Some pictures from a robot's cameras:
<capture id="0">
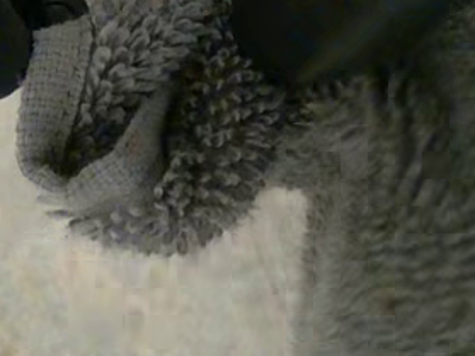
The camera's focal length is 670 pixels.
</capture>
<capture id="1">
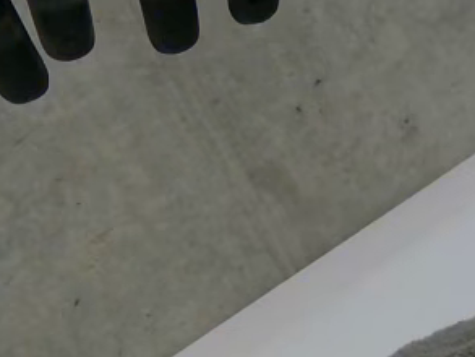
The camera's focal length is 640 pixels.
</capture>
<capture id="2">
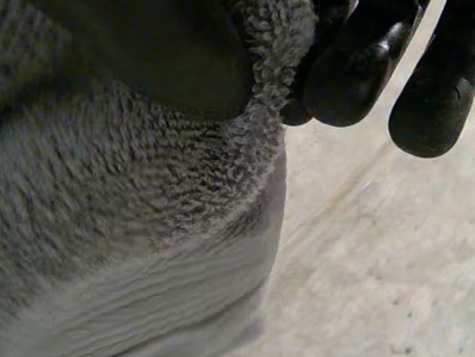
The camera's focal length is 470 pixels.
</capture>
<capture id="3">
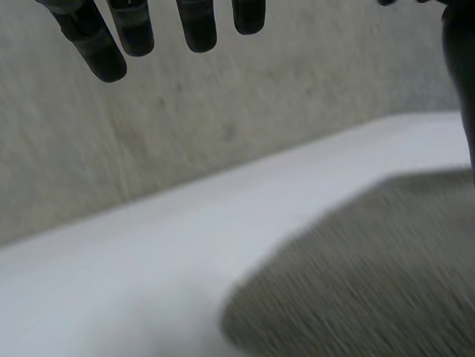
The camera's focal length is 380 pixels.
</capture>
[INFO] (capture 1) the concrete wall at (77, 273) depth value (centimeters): 63.1
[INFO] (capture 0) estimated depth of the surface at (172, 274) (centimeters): 60.0
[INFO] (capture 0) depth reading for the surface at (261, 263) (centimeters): 61.8
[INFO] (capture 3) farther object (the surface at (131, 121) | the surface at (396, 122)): surface at (396, 122)
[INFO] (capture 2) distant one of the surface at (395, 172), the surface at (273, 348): surface at (395, 172)
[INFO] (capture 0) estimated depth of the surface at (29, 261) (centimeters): 57.9
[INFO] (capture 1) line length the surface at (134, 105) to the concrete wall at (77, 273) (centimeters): 17.7
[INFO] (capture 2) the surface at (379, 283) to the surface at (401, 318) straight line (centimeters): 4.9
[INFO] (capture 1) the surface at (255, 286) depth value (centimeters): 67.8
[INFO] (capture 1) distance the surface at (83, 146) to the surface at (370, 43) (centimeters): 34.2
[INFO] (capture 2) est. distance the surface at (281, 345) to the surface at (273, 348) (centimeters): 1.0
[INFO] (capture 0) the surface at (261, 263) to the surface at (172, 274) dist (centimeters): 8.1
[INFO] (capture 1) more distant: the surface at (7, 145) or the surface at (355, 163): surface at (355, 163)
